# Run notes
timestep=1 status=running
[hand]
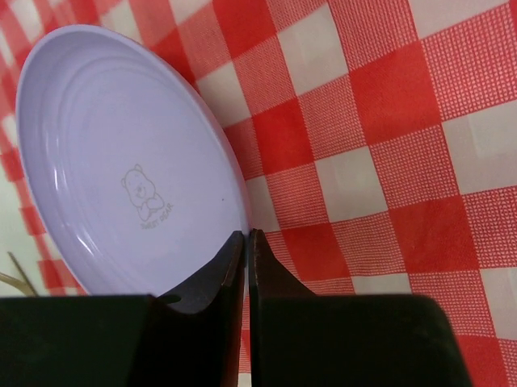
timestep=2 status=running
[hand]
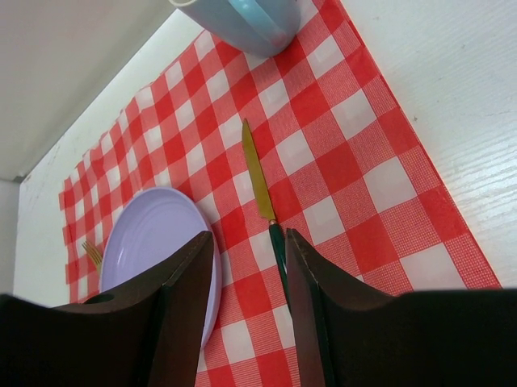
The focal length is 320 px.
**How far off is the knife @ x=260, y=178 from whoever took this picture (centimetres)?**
29.2 cm

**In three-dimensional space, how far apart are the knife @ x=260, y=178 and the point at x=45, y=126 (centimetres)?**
57.9 cm

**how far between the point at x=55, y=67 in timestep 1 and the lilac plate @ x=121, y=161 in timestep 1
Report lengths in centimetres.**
6.6 cm

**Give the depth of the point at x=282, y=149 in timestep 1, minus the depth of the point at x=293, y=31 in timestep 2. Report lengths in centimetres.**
-11.6 cm

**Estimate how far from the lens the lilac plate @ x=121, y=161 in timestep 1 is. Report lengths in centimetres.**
21.3 cm

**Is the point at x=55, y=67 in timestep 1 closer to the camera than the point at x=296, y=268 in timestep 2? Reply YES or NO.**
NO

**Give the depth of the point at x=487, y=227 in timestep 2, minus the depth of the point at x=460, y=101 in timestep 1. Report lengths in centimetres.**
6.5 cm

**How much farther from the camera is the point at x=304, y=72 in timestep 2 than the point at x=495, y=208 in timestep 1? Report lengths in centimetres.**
15.7 cm

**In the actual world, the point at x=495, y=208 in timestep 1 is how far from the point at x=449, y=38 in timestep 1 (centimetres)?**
6.8 cm

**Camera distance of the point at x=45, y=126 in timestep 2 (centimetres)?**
64.6 cm

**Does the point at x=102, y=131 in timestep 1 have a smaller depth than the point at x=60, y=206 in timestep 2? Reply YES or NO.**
YES

